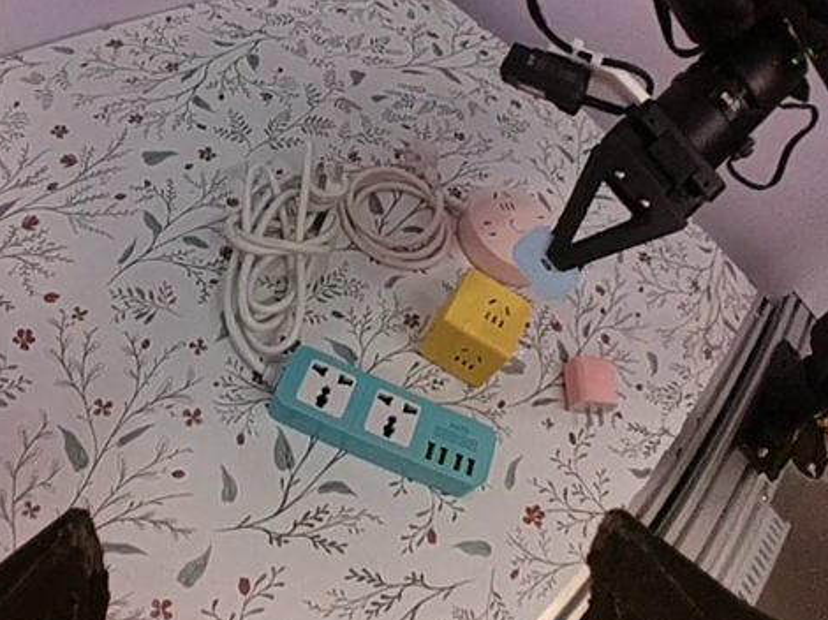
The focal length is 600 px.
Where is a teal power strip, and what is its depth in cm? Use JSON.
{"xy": [335, 402], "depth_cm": 39.4}
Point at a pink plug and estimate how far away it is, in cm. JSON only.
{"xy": [589, 376], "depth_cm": 46.5}
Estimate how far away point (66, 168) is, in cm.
48.5
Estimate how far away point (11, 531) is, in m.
0.309
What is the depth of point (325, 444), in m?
0.405
